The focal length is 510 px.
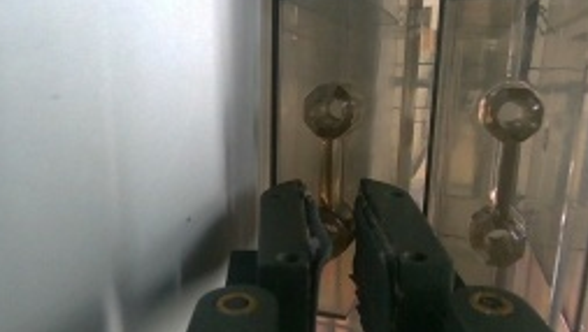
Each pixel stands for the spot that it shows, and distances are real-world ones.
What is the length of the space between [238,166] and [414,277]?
3.8 centimetres

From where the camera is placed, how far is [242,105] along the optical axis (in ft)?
0.345

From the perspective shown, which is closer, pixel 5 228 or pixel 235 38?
pixel 5 228

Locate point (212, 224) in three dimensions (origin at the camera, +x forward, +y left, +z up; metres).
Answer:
(0.084, 0.014, -0.010)

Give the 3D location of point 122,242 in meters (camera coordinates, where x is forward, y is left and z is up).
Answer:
(0.072, 0.025, -0.011)

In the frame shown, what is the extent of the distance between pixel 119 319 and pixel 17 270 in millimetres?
22

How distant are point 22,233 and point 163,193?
0.028 meters

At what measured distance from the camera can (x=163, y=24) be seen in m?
0.077

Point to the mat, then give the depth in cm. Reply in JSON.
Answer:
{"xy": [5, 149], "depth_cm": 5.3}

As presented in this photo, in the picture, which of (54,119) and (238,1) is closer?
(54,119)

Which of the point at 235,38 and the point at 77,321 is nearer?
the point at 77,321

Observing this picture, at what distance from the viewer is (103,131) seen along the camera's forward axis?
0.218ft

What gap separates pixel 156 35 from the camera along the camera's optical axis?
0.076 metres

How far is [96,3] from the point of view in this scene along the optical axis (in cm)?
6.3

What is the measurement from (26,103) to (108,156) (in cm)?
1.5

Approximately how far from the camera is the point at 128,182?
0.073 metres

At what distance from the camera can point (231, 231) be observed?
91 millimetres

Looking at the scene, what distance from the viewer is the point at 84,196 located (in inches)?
2.53
